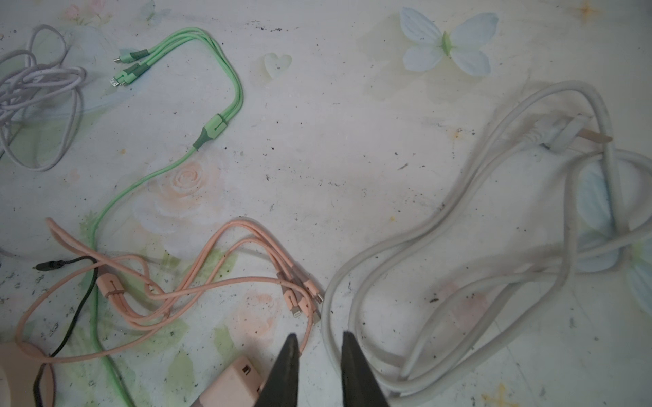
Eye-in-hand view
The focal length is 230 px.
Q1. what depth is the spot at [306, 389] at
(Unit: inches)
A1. approximately 7.2 inches

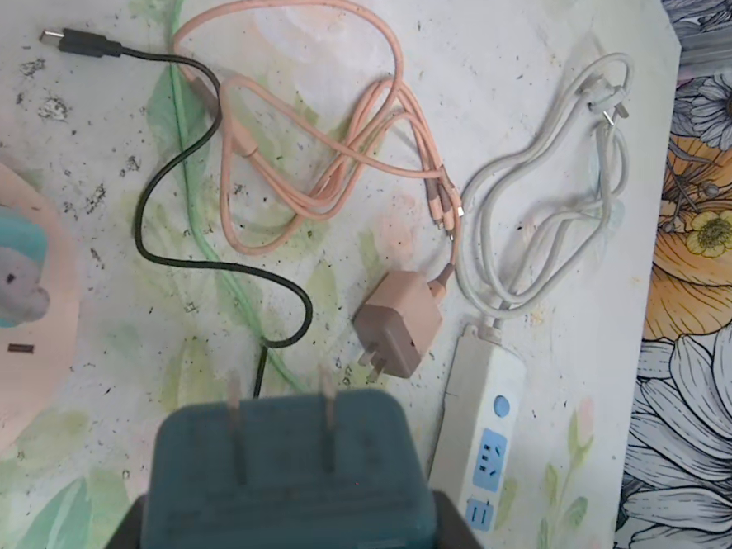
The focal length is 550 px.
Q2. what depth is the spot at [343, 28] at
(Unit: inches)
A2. approximately 12.2 inches

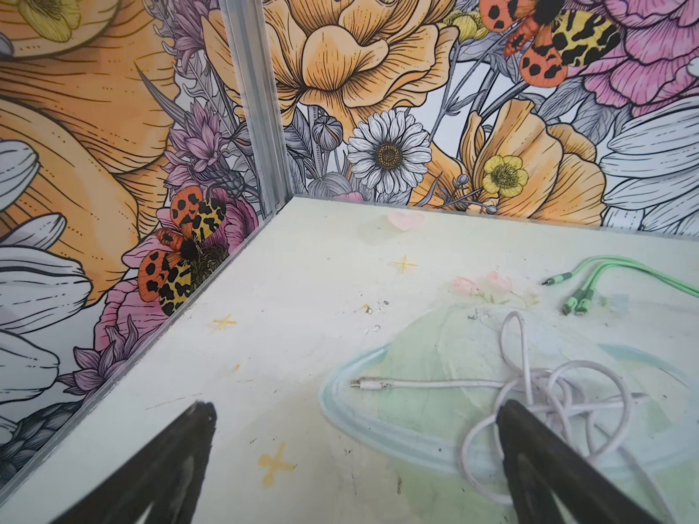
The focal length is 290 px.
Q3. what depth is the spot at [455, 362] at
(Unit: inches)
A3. approximately 9.5 inches

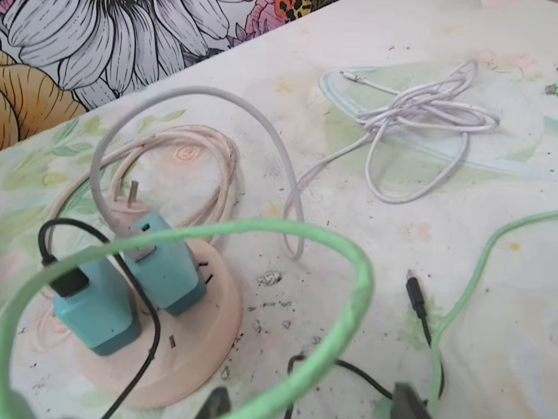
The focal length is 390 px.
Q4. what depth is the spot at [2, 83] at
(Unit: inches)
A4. approximately 20.4 inches

